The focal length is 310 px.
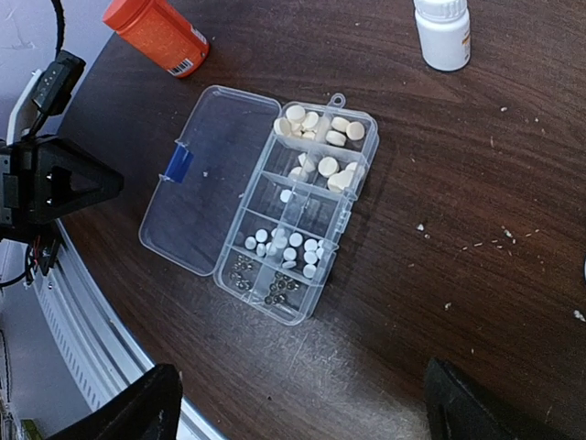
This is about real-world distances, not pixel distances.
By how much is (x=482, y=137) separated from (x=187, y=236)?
214 millimetres

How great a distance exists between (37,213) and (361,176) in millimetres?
253

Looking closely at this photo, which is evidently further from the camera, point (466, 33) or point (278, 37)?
point (278, 37)

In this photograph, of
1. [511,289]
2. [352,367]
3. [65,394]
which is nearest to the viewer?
[511,289]

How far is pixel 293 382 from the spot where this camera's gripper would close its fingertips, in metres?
0.087

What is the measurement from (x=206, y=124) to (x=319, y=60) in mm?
109

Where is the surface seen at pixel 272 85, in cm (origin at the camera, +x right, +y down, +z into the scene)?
(-2.0, -10.4, 23.0)

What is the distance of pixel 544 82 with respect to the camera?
0.139 meters

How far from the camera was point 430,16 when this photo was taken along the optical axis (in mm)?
133

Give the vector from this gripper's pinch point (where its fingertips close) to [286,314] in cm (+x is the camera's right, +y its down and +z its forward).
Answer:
(-0.8, 0.2, 8.4)

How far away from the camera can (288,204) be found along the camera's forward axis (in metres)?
0.190

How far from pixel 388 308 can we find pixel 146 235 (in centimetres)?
20.8

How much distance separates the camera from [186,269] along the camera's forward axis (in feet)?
0.730

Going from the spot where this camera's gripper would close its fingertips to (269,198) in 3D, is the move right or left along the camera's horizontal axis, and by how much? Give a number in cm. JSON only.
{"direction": "left", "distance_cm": 2.0}

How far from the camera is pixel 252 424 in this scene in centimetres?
17.1

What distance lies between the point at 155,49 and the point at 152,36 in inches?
0.64

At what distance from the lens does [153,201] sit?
25.9 centimetres

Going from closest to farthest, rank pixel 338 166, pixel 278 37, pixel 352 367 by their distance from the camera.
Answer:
pixel 352 367 < pixel 338 166 < pixel 278 37

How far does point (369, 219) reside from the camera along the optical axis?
0.172m

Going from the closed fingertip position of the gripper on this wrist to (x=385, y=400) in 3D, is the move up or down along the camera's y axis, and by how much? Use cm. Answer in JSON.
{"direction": "down", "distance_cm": 4.4}

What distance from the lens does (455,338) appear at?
0.448ft

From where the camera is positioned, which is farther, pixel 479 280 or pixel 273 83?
pixel 273 83

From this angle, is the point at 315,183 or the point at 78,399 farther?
the point at 78,399

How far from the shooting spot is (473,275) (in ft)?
0.461

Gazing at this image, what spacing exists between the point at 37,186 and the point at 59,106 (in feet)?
0.238

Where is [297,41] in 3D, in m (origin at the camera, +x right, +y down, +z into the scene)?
(0.000, -0.147, 0.231)

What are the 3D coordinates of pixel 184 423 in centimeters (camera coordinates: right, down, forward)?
(-8.7, 15.8, 19.3)
